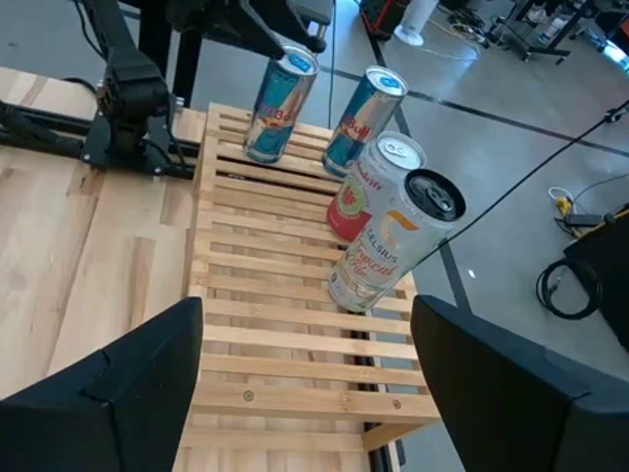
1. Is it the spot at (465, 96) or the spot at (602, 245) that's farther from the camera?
the spot at (465, 96)
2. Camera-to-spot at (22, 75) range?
69.0 cm
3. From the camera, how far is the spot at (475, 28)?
416.3 cm
